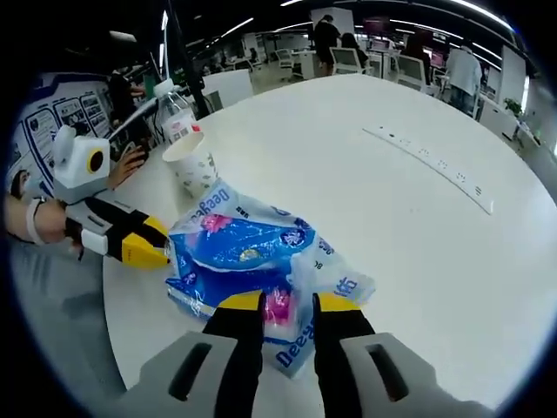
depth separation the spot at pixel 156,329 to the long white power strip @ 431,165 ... 3.7 inches
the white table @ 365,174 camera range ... 9.2 inches
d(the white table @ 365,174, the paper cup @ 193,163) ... 8.9 inches
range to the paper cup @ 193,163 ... 7.9 inches
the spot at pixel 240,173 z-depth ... 10.8 inches
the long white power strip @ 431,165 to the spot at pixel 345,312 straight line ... 11.2 inches
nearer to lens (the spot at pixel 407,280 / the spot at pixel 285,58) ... the spot at pixel 407,280
